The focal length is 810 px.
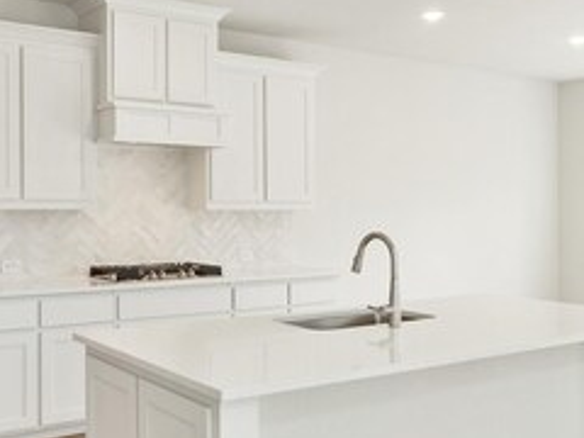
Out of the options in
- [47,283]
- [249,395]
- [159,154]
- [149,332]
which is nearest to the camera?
[249,395]

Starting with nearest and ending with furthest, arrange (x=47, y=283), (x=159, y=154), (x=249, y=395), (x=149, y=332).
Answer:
(x=249, y=395) → (x=149, y=332) → (x=47, y=283) → (x=159, y=154)

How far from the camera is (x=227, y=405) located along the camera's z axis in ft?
6.89

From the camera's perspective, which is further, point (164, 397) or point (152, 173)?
point (152, 173)

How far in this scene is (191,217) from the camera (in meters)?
5.69

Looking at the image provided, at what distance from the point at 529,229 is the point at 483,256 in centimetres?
74

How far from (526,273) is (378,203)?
82.7 inches

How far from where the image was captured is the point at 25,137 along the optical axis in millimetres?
4711

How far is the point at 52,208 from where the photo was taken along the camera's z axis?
4835 mm

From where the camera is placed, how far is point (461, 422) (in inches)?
119

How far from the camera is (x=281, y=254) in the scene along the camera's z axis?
616 centimetres

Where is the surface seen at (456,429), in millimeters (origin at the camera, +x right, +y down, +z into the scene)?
(613, 787, 2999)

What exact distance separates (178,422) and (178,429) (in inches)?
0.9

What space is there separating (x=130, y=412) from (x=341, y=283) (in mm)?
4112

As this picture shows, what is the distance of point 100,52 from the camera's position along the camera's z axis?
193 inches

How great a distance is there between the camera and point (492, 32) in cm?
601

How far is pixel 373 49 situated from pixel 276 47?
2.99 feet

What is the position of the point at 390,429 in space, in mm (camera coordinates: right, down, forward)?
(343, 733, 2796)

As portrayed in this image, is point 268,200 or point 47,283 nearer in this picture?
point 47,283

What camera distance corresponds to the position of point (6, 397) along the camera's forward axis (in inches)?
170

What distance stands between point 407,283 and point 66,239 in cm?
313

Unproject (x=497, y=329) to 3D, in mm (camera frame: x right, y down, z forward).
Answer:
(767, 415, 3013)
